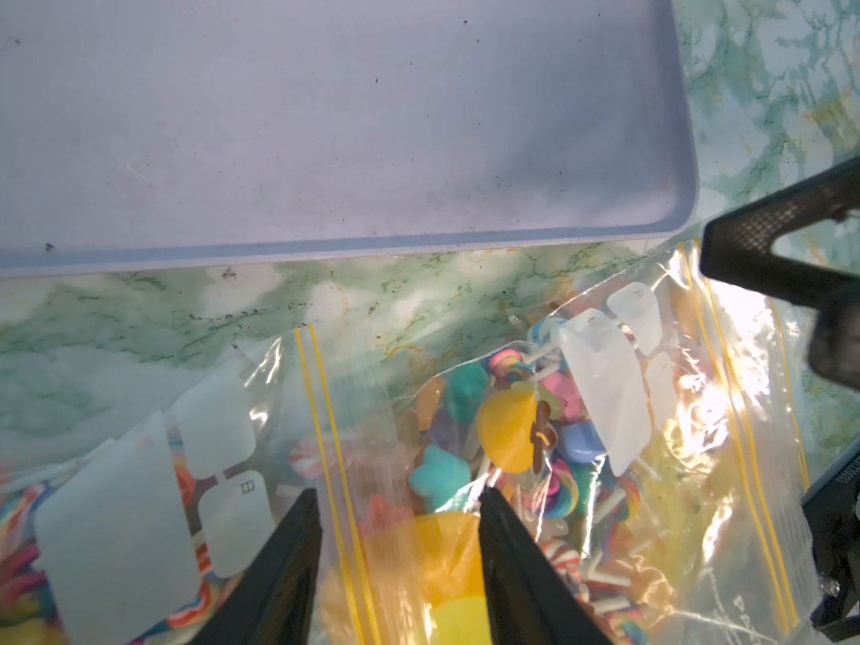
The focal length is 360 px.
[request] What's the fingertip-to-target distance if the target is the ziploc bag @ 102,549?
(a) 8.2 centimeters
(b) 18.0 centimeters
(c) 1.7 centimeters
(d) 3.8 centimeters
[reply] a
